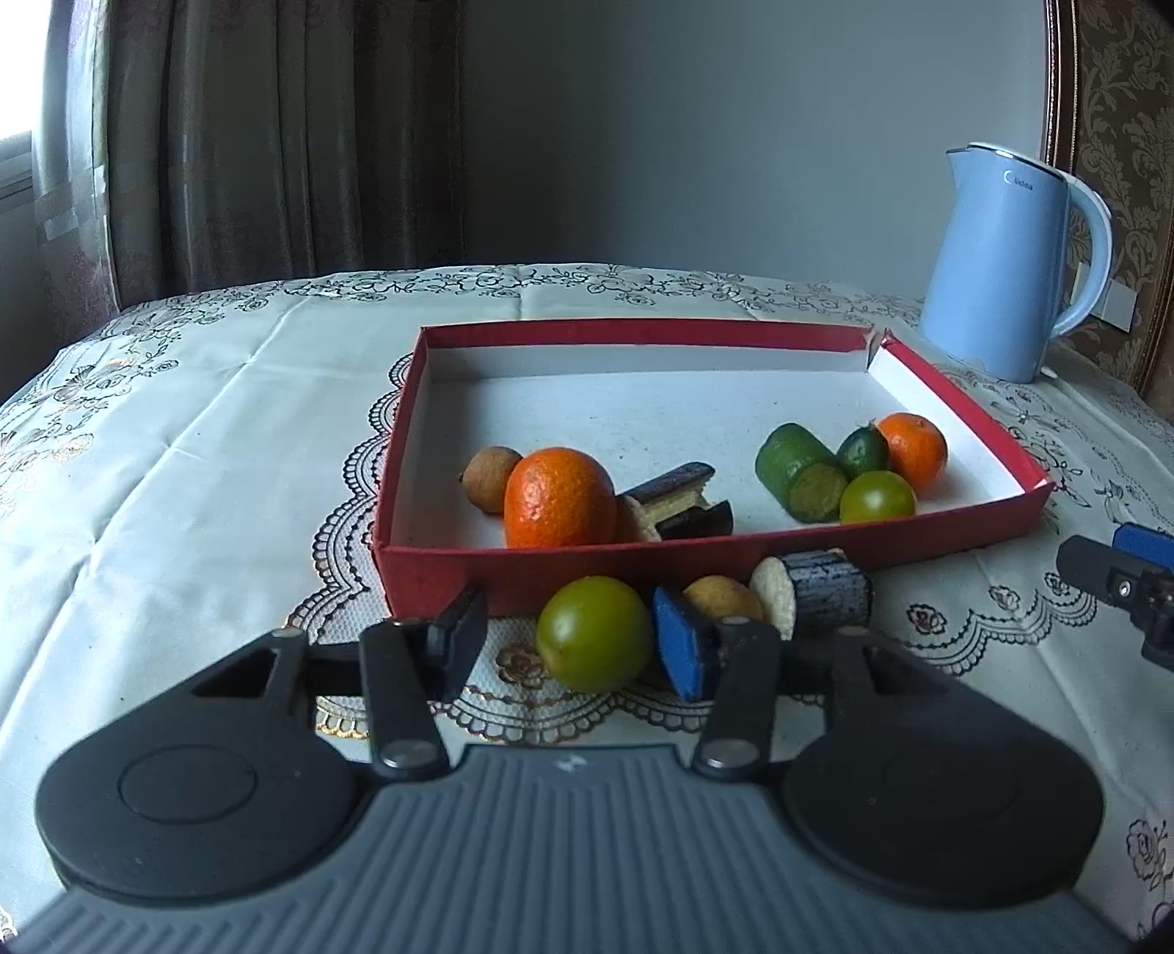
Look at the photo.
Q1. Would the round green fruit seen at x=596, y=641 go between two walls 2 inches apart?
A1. Yes

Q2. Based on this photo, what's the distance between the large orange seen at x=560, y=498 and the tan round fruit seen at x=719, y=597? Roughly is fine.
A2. 2 inches

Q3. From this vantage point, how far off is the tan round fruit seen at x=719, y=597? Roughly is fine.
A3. 6 inches

